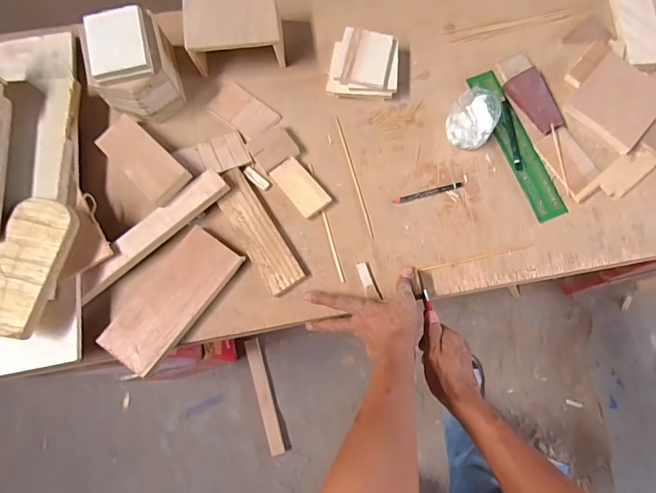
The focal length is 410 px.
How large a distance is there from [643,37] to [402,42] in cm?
37.8

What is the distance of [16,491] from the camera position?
127.2cm

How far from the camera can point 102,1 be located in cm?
94.1

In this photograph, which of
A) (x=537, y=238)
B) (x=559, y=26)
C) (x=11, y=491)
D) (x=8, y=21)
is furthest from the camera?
(x=11, y=491)

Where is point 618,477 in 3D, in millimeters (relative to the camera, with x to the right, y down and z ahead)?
(858, 683, 1087)

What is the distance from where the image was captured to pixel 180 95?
651 mm

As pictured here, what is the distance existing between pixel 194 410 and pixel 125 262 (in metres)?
0.86

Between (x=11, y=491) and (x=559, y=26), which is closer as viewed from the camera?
(x=559, y=26)

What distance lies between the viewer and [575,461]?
1.14 meters

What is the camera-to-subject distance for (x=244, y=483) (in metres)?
1.22

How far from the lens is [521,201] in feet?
1.89

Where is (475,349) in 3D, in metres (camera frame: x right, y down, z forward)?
(0.485, 0.337, 1.276)

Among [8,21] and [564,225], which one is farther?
[8,21]

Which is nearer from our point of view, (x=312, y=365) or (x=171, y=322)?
(x=171, y=322)

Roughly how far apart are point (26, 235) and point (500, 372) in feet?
4.05

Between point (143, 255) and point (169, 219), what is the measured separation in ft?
0.20

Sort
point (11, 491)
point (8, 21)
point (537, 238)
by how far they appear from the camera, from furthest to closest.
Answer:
point (11, 491) → point (8, 21) → point (537, 238)

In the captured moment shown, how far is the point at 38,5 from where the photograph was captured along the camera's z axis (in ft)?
3.21

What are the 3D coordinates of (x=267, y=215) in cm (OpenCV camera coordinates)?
(-8.1, -4.2, 60.4)

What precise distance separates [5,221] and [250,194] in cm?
29.5

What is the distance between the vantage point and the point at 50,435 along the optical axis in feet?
4.35

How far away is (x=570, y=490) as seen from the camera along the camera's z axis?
344 millimetres

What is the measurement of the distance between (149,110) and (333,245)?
0.33m
